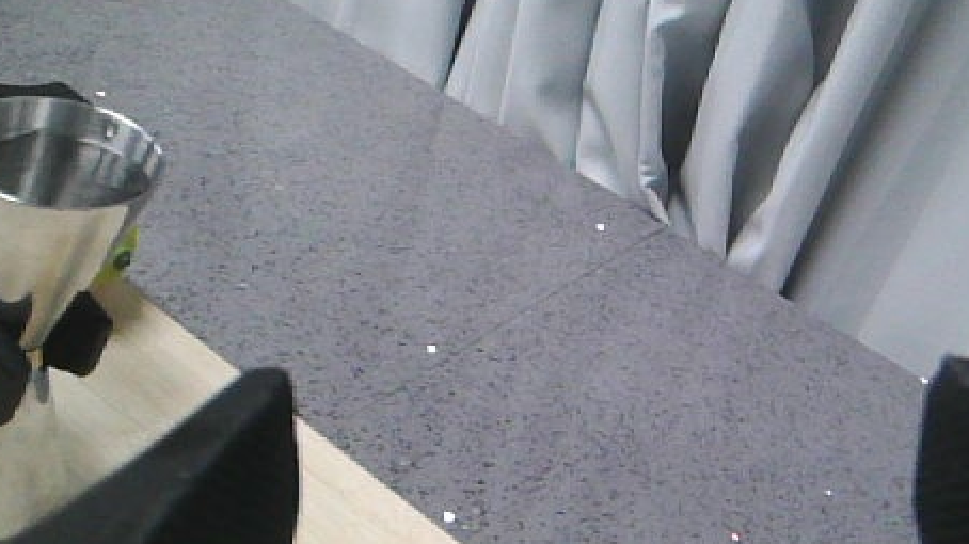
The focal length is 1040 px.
For the fingers to line up with the jigger, the hand should shift 13.2 cm to the left.
The approach-axis offset between the TCP and the jigger is 12.4 cm.
